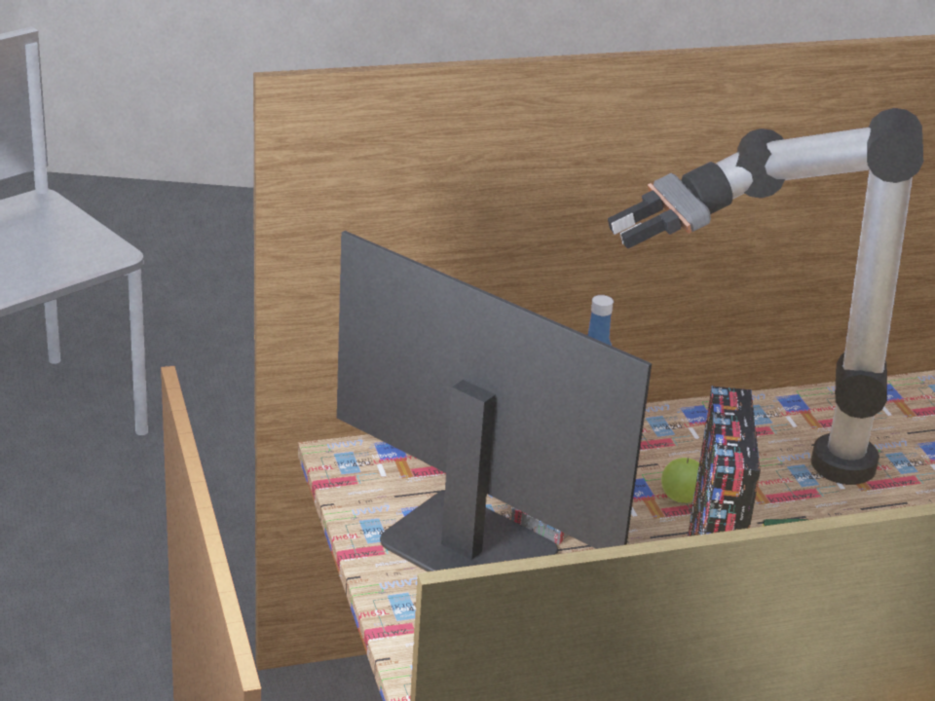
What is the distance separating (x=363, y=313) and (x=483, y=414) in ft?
0.793

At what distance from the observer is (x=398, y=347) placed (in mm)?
2441

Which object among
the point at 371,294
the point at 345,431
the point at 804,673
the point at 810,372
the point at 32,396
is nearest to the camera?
the point at 804,673

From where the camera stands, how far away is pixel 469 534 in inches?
97.02

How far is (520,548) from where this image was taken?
2513mm

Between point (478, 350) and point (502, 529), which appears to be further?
point (502, 529)

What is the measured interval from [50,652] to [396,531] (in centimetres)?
114.0

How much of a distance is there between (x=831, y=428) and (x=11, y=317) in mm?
2406

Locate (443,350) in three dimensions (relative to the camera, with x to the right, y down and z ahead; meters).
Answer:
(-0.033, 0.001, 2.388)

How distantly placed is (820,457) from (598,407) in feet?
1.989

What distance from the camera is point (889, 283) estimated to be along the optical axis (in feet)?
8.364

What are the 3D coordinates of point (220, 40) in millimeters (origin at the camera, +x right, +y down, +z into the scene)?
(-685, -861, 4848)

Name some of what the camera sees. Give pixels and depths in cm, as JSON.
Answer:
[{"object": "monitor", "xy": [486, 411], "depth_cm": 235.6}]

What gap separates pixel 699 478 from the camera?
2416 millimetres

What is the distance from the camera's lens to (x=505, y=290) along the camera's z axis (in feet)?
10.024

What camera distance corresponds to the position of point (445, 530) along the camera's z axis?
249.3 centimetres

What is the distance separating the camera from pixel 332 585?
3.301 metres

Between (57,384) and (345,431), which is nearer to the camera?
(345,431)
